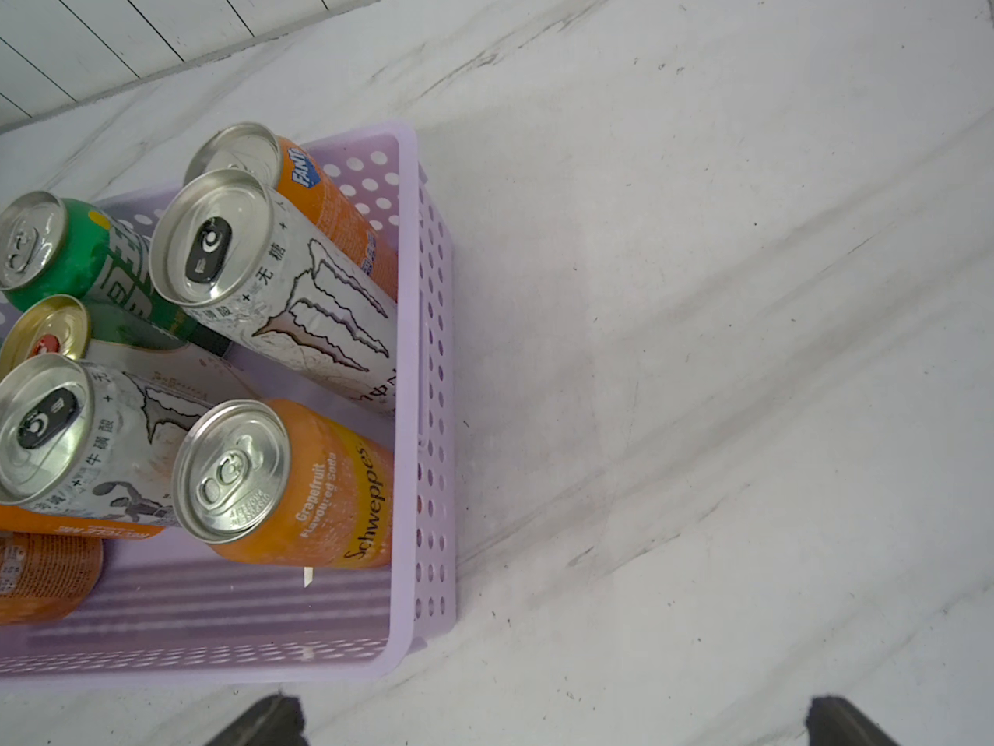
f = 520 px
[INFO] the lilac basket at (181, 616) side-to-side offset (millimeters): 233 to the left
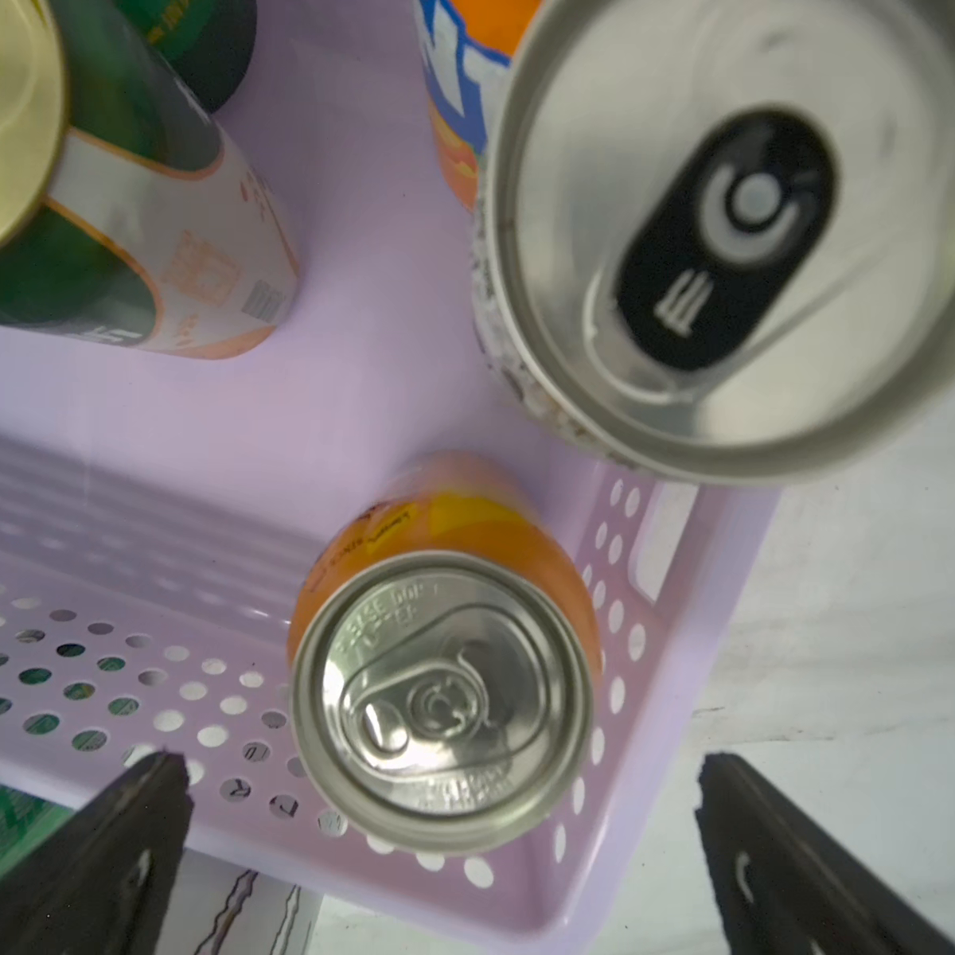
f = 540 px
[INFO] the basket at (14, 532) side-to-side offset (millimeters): 175 to the left
